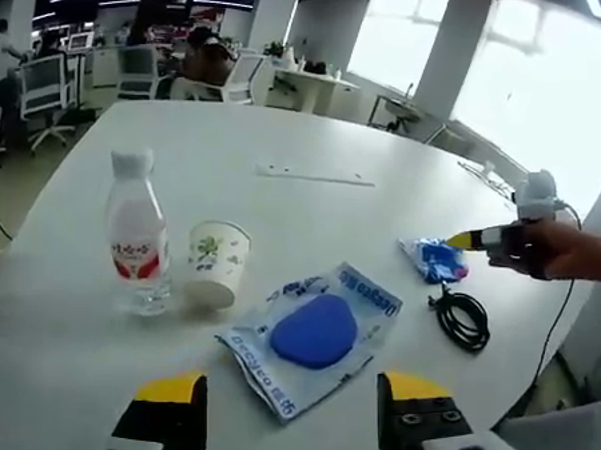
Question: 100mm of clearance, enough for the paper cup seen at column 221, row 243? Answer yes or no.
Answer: yes

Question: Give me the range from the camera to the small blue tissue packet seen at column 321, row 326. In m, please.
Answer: The small blue tissue packet seen at column 321, row 326 sits about 0.299m away.

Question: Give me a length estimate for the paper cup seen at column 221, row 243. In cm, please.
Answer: I'd say 9.2cm.

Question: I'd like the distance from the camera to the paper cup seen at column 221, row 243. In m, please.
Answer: That's 0.286m.

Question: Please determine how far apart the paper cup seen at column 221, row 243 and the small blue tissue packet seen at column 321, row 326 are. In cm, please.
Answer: About 13.9cm.

